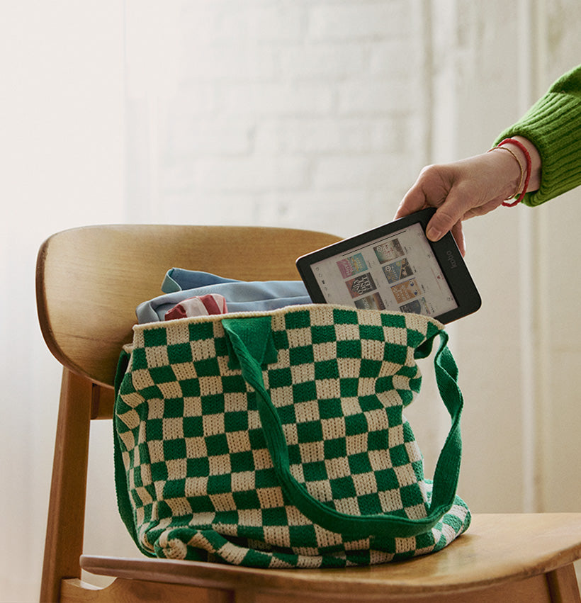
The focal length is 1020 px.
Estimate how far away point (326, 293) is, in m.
0.987
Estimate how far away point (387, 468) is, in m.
0.929
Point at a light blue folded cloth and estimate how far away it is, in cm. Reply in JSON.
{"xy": [224, 288], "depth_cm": 106.3}
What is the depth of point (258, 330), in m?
0.921
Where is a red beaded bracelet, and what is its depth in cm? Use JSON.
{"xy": [528, 169], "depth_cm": 110.7}
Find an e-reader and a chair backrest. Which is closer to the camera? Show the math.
E-reader: pixel (394, 271), depth ≈ 100.4 cm
Chair backrest: pixel (136, 275), depth ≈ 111.5 cm
Depths: 100.4 < 111.5
Closer to the camera: e-reader
